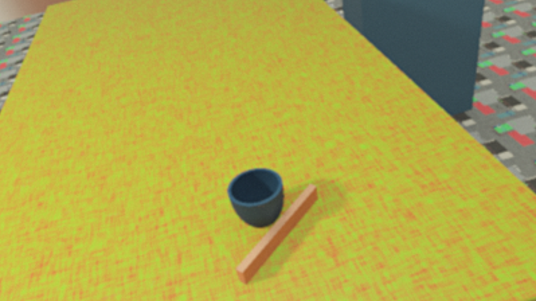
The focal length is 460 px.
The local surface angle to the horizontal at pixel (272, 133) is 0 deg.
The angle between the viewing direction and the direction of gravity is 53 deg.
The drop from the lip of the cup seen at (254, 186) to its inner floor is 0.05 m.
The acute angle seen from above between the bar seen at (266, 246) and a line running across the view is 53 deg.
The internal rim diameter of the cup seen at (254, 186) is 0.06 m.
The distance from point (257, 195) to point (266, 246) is 0.10 m.
